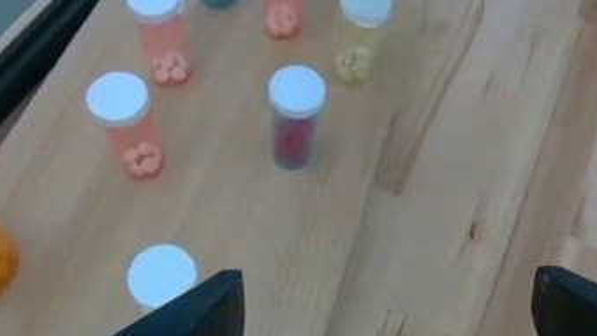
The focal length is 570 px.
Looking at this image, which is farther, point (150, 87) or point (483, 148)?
point (483, 148)

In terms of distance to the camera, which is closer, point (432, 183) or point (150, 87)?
point (150, 87)

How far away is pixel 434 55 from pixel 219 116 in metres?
0.182

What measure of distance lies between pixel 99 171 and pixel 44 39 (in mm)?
127

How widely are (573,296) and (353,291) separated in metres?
0.255

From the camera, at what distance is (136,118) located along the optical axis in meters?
0.265

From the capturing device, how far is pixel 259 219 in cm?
30.6

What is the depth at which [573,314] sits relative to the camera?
87 mm

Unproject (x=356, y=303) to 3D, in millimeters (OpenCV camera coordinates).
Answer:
(35, 80, 333)

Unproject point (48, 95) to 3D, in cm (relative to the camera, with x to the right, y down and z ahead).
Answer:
(-14.1, -4.1, 33.5)

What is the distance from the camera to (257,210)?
1.011 feet

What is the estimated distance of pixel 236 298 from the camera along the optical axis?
9.8cm

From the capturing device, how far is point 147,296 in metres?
0.221

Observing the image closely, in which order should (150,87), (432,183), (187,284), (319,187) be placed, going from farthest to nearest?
(432,183), (150,87), (319,187), (187,284)

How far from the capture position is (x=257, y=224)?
0.304m

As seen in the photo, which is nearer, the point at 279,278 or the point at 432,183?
the point at 279,278

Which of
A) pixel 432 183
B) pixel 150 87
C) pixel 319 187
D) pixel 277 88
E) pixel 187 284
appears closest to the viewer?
pixel 187 284

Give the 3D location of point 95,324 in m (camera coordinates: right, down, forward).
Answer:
(-0.096, 0.075, 0.275)

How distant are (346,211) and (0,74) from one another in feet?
0.778

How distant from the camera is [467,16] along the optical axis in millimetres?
447

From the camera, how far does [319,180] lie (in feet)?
1.047

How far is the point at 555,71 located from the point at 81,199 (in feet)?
1.130
